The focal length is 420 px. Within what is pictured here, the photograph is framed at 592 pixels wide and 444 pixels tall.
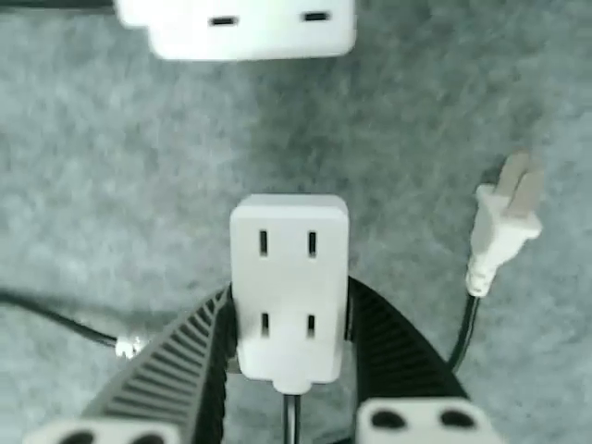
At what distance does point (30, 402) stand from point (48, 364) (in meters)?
0.032

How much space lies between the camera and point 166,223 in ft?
0.457

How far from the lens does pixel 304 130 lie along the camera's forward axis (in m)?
0.117

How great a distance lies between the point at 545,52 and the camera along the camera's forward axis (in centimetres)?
10.2

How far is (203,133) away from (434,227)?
0.251ft

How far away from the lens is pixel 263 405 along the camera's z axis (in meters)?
0.192

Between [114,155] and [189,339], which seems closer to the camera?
[189,339]

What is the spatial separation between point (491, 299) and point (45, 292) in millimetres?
164

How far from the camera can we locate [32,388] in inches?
7.54

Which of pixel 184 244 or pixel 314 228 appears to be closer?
pixel 314 228

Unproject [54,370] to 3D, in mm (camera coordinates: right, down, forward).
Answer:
(-101, 66, 184)

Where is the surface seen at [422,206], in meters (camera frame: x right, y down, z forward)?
(0.041, -0.003, 0.129)

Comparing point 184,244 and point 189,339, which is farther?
point 184,244

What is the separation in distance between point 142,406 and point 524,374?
155mm

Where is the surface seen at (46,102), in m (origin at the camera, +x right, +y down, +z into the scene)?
(-0.068, -0.033, 0.120)

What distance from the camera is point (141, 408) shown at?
78mm

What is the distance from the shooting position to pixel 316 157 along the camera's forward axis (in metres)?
0.122

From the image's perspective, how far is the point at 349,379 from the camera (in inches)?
6.94

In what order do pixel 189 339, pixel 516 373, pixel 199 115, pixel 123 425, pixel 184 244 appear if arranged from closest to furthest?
pixel 123 425
pixel 189 339
pixel 199 115
pixel 184 244
pixel 516 373

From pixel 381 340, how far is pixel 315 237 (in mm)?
29

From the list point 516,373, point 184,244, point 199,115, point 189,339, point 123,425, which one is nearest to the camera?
point 123,425

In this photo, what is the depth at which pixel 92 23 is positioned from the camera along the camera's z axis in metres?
0.108

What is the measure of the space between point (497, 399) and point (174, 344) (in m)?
0.151
